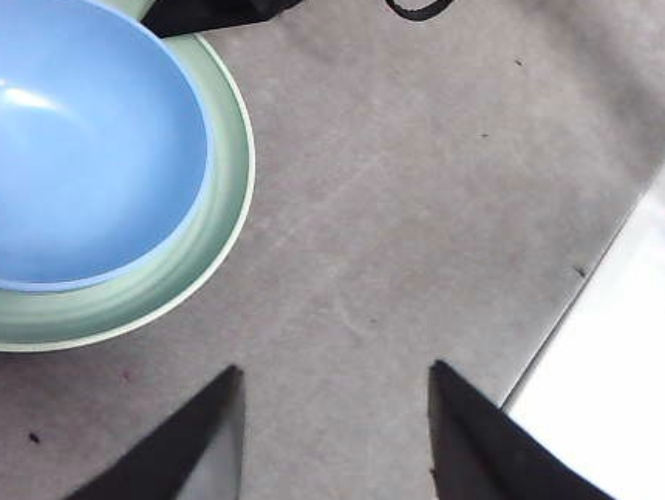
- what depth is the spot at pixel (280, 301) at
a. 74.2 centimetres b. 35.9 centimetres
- b
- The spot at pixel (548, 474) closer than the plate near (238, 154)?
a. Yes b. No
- a
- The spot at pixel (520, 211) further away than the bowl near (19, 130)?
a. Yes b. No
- a
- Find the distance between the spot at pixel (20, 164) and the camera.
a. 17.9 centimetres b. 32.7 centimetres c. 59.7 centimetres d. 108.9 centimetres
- b
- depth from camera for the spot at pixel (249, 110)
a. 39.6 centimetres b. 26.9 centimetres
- a
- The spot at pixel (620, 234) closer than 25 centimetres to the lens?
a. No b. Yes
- a
